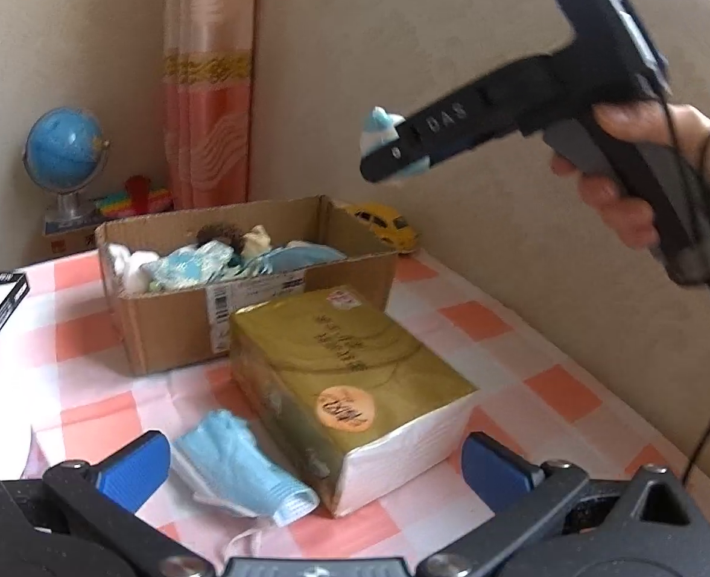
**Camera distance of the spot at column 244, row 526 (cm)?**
Roughly 20.5 centimetres.

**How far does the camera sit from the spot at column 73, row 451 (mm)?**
Roughly 225 millimetres.

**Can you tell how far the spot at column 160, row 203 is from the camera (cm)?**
Roughly 101.7 centimetres.

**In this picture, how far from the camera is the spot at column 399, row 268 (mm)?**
Roughly 488 millimetres.

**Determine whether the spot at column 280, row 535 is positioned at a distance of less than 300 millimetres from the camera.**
Yep.

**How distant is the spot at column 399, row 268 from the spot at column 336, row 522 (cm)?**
Roughly 31.3 centimetres.

